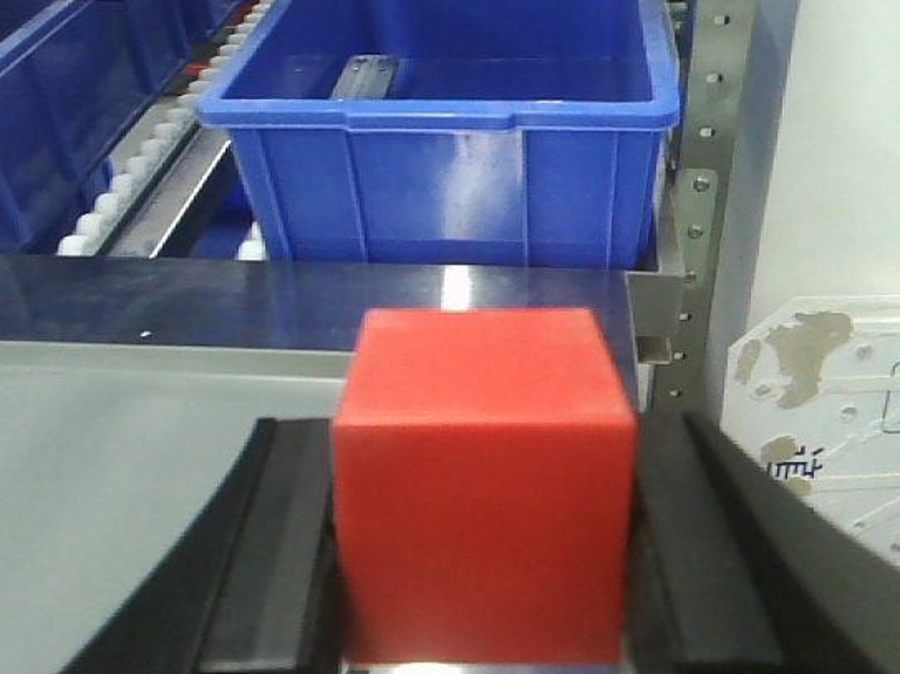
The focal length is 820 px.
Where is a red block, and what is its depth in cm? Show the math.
Pixel: (481, 486)
Opposite edges: (335, 486), (633, 486)
Span in pixels = 633 - 335 = 298 px
True span ≈ 3.3 cm
Depth = focal length × true span / span in pixels = 820 × 3.3 / 298 = 9.1 cm
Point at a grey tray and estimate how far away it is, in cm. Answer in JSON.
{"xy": [62, 441], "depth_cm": 47.5}
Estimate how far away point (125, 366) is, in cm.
52.4
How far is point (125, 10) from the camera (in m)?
0.878
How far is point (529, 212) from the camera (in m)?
0.613
